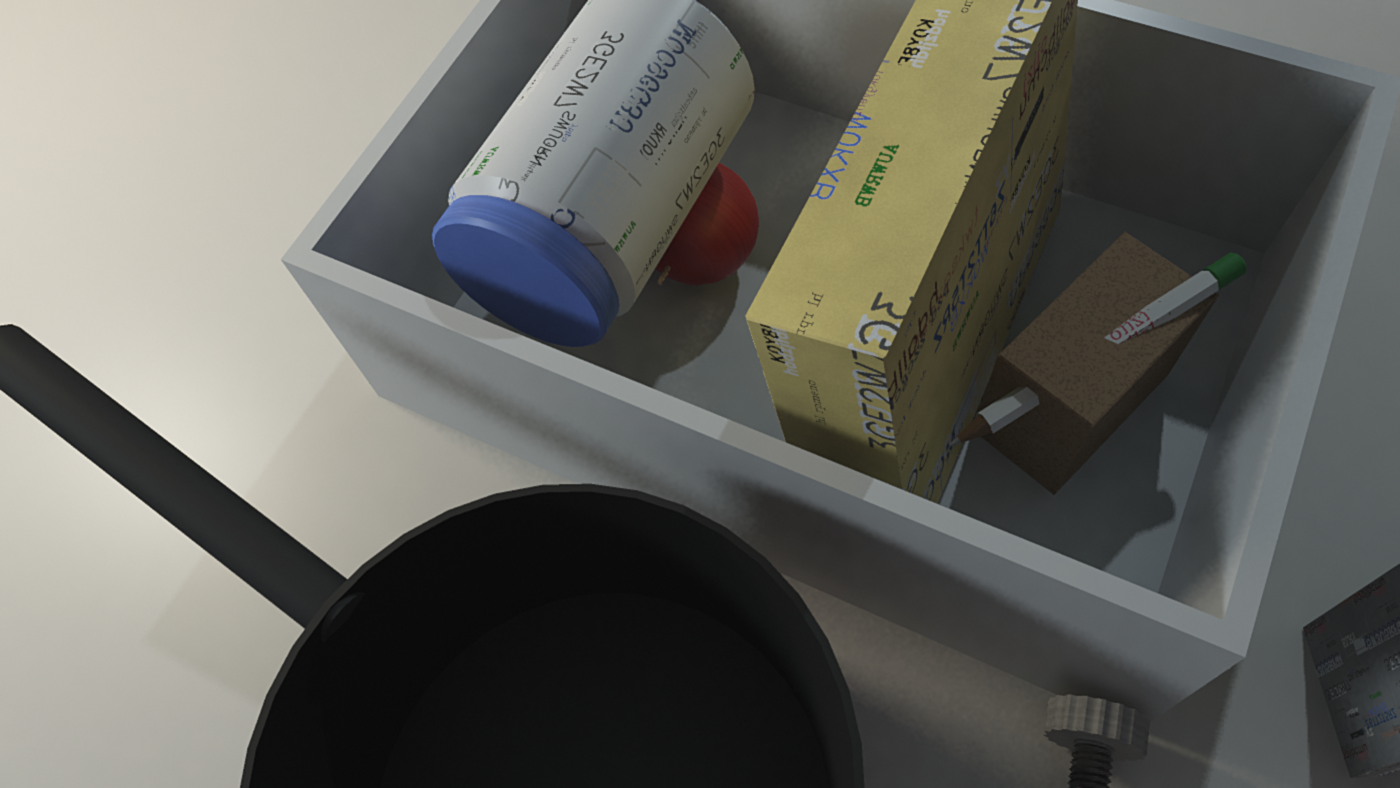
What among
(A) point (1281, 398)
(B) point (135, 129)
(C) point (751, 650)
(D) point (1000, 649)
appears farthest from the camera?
(B) point (135, 129)

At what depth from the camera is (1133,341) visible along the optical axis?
1.474 ft

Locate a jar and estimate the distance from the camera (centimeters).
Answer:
(595, 167), 42.1 centimeters

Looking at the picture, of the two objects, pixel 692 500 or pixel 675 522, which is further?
pixel 692 500

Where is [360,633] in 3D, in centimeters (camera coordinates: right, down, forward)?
(-12.5, 8.8, 40.5)

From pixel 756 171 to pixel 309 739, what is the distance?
14.14 inches

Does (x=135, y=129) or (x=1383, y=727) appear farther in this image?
(x=135, y=129)

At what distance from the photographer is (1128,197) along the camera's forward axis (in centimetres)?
55.8

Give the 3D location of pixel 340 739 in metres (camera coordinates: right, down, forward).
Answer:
(-0.136, 0.131, 0.417)

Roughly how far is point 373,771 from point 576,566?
117 millimetres

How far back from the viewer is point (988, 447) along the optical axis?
1.673 ft

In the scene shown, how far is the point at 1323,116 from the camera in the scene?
0.47 m

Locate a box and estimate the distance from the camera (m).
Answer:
(921,240), 0.365 m

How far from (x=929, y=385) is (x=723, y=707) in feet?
0.54

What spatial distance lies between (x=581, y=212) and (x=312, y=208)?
0.26 metres

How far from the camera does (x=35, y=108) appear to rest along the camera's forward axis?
0.66 meters

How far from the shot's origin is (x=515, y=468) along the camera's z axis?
526mm

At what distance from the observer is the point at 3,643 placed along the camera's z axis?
50.3 cm

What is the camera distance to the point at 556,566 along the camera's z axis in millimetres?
456
